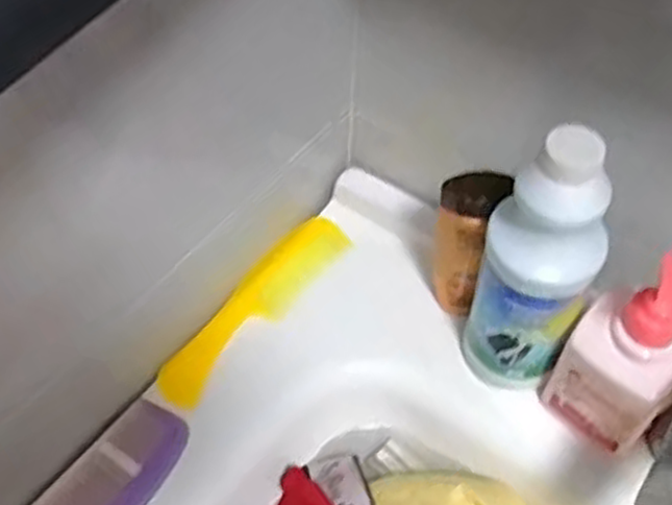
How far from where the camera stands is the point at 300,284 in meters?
0.58

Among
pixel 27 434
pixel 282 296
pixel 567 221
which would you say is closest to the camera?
pixel 567 221

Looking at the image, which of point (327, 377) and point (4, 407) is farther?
point (327, 377)

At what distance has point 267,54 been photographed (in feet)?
1.56

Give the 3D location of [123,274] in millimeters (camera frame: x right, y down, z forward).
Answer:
(-120, 13, 452)

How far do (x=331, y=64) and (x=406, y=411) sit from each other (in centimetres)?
24.1

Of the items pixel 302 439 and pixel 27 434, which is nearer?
pixel 27 434

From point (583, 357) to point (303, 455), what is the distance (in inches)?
7.72

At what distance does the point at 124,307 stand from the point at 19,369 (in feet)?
0.22

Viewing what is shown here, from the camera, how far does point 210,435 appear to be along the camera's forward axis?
1.670 ft

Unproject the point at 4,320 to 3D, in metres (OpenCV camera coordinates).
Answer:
(-0.166, 0.034, 0.403)

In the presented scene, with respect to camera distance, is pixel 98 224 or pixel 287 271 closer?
pixel 98 224

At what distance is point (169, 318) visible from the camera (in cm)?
51.0

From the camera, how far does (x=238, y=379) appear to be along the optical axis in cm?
53.0

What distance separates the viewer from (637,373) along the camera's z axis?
1.457 feet

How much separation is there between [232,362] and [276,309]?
51mm

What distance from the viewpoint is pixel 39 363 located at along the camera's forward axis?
0.43 metres

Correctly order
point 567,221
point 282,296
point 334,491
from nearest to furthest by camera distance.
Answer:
point 567,221 < point 334,491 < point 282,296

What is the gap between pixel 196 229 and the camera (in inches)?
19.28

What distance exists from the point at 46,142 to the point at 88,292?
4.27 inches

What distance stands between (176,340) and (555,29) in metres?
0.33

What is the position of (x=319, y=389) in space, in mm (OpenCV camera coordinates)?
(-11, 92, 541)

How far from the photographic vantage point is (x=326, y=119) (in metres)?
0.56
